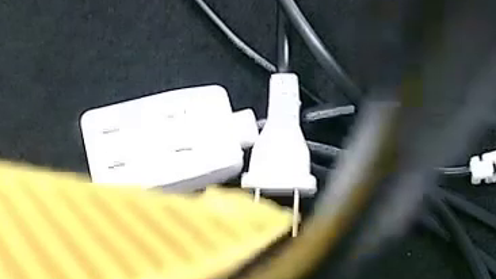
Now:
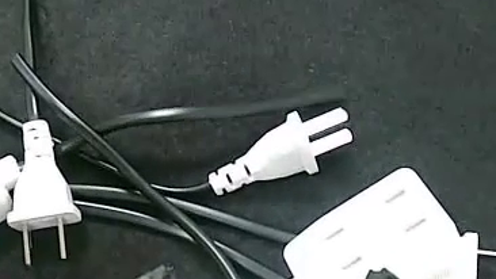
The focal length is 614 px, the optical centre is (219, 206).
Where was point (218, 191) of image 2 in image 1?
[476, 180]
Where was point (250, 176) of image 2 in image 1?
out of view
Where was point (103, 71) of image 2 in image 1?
[359, 12]
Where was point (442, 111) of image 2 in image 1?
out of view
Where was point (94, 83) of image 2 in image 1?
[347, 25]
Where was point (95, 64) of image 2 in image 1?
[351, 3]
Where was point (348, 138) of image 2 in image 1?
out of view
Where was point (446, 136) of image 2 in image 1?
out of view
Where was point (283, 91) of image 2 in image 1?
out of view
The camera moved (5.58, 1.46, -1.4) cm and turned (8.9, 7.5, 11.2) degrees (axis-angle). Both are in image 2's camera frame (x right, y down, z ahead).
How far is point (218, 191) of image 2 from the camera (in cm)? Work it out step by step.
In image 1: (476, 180)
Lens distortion: small
Without the rotation = (476, 180) rotated by (-8.9, -7.5, -11.2) degrees = (386, 234)
Parallax in x = 386 - 218 = 168 px
Pixels from centre = 386 - 219 = 167 px
Depth = (focal length * move right - pixels from centre * move ahead) / parallax = (614 * 5.58 - 167 * (-1.4)) / 168 = (3426.12 - (-233.8)) / 168 = 3659.92 / 168 = 21.8 cm
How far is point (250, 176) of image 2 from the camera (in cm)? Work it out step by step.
In image 1: out of view, so can't triangulate
Depth by eye: about 21.9 cm
